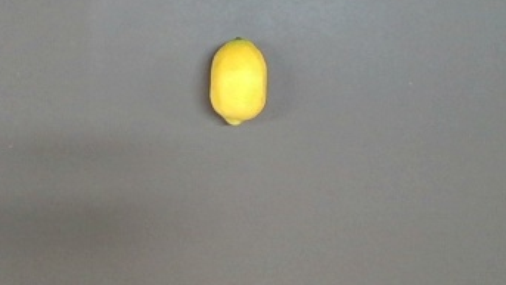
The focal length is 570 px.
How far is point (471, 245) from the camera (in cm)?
66.4
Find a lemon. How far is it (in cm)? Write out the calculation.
Pixel: (239, 67)
Edge pixels: (238, 37), (238, 124)
Span in pixels = 124 - 37 = 87 px
Actual span: about 9.2 cm
Depth = focal length * actual span / span in pixels = 570 * 9.2 / 87 = 60.3 cm
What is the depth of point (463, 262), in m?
0.666
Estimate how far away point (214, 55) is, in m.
0.641
